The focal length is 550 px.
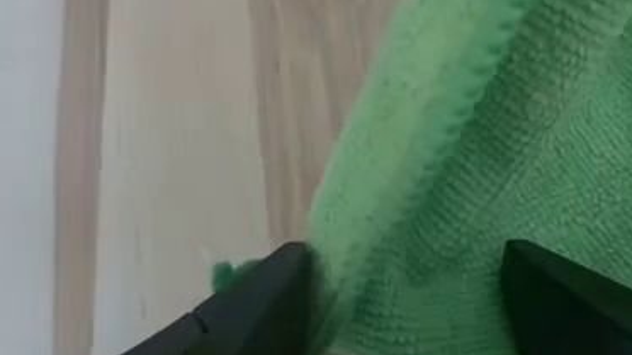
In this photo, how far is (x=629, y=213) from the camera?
0.106m

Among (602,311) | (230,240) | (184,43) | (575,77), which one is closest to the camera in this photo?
(602,311)

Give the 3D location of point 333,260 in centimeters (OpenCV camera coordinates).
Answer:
(0.3, 1.5, 10.2)

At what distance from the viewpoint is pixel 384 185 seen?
9.4cm

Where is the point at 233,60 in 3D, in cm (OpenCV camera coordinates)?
(-2.1, -3.1, 14.7)

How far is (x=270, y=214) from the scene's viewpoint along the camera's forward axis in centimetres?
12.6

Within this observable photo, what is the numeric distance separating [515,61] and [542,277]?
3.8cm

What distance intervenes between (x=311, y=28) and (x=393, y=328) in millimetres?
80

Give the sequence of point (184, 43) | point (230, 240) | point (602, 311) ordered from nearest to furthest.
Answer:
point (602, 311) < point (230, 240) < point (184, 43)

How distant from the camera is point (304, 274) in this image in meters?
0.094

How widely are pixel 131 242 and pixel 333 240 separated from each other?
5.5 centimetres

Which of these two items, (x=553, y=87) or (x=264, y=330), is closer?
(x=264, y=330)

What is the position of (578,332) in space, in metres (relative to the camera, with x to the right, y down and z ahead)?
(0.037, 0.022, 0.075)

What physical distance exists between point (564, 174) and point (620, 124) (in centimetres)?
1.7

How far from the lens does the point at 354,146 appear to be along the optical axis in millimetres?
104

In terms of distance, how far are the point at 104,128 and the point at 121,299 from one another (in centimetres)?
4.8

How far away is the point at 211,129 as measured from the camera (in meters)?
0.140

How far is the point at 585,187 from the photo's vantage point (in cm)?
11.0

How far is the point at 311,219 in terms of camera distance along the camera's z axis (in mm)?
112

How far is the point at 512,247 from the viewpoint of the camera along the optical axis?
0.100 m

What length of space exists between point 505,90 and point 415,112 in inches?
0.81

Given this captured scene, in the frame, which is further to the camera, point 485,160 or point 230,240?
point 230,240
